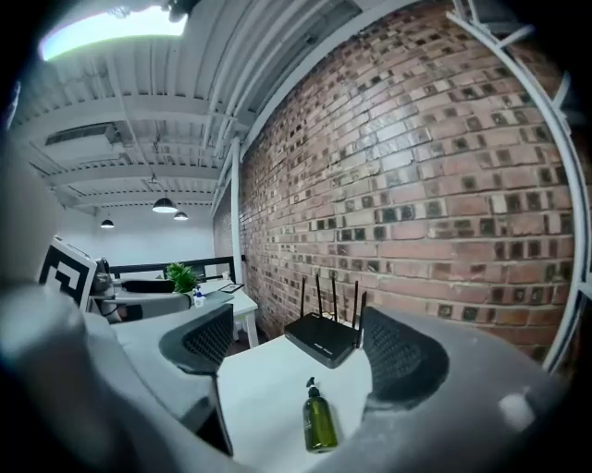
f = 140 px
Would you say the spot at pixel x=352, y=356 sits under 70 centimetres away from the camera? yes
What's the z-distance of the spot at pixel x=382, y=306 from the camera? In cm, please. Number only. 43
how far past the spot at pixel x=263, y=184 is the spot at pixel x=206, y=155, depth-wise
In cm, please. Number only. 110
How far does the spot at pixel x=276, y=212 lie from the point of view of this shot? In cm, please. Number only. 103
